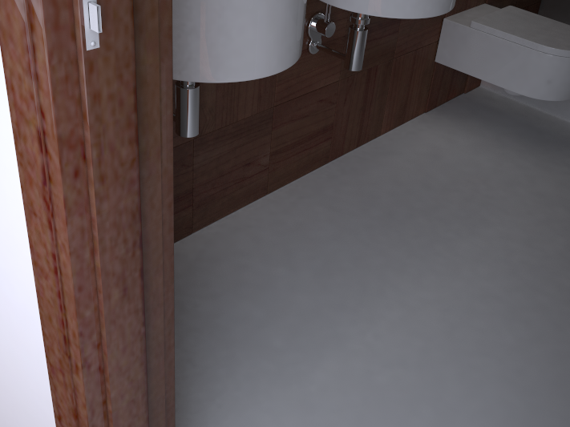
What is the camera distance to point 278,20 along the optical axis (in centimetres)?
133

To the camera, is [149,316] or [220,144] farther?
[220,144]

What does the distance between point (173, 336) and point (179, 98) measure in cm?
67

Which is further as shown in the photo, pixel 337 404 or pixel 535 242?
pixel 535 242

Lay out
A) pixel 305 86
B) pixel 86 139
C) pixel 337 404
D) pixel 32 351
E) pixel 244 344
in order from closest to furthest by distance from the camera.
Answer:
pixel 86 139, pixel 32 351, pixel 337 404, pixel 244 344, pixel 305 86

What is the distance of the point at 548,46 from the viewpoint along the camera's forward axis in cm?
245

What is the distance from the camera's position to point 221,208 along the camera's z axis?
216 centimetres

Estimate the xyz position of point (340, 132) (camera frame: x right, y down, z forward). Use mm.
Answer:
(194, -284, 2480)

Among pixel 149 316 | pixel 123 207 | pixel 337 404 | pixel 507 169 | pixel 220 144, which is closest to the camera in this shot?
pixel 123 207

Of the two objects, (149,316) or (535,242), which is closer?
(149,316)

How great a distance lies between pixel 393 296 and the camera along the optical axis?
1946 millimetres

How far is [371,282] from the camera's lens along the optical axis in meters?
1.99

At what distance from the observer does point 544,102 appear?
119 inches

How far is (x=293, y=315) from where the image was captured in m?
1.86

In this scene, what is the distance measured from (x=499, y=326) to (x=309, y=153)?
871mm

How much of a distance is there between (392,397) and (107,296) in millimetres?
958

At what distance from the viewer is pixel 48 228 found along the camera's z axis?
0.82 m

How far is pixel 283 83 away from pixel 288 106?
90 millimetres

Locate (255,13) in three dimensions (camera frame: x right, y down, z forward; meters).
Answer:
(-0.05, -0.36, 1.28)

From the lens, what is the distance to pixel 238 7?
1263 millimetres

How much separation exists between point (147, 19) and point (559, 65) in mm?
2048

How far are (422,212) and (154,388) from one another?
1392 millimetres

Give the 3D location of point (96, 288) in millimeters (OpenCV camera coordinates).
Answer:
(-227, 91, 880)
